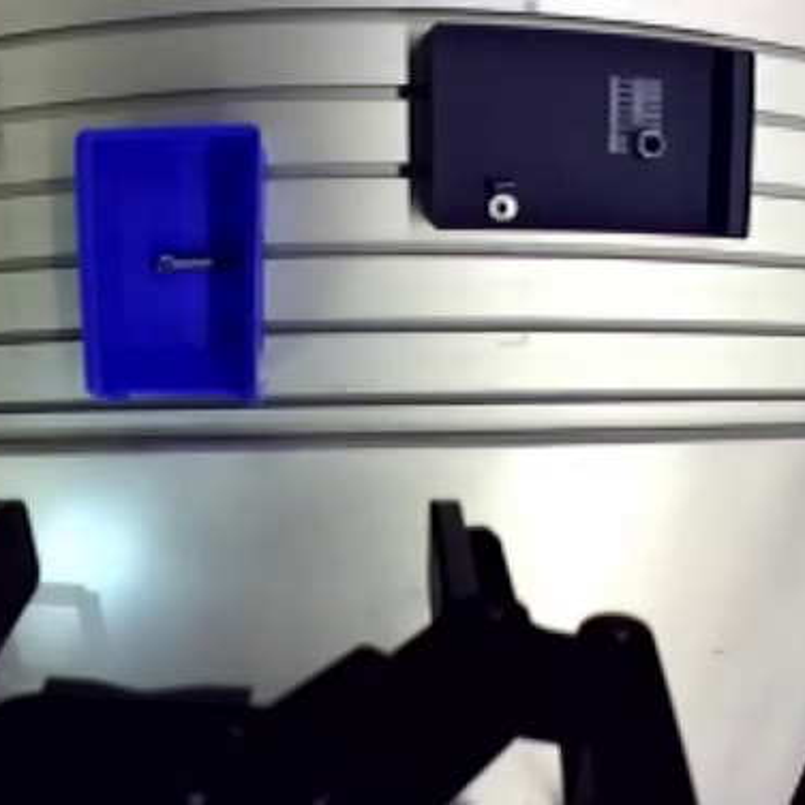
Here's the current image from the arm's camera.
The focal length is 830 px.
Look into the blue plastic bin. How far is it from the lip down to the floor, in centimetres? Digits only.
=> 7.1
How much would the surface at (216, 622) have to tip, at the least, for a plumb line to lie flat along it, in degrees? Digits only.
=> 90
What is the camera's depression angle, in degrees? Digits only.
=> 72
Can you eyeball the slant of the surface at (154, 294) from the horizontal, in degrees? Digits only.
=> 3
